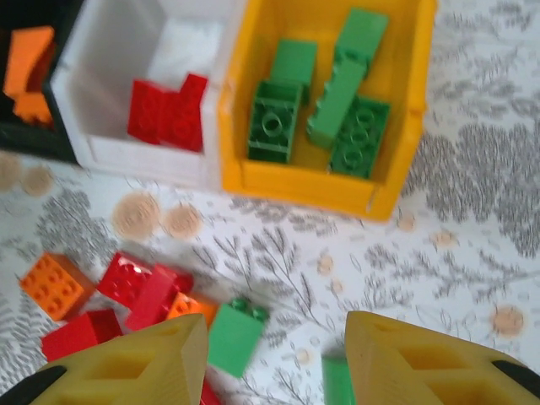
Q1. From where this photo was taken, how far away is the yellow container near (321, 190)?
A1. 22.1 centimeters

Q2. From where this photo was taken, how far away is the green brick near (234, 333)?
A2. 21.5 centimeters

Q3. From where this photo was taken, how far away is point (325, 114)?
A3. 24.0 centimeters

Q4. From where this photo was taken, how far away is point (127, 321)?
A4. 22.5 centimeters

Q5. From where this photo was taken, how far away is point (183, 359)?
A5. 7.1 centimeters

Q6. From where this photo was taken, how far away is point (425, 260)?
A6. 24.1 centimeters

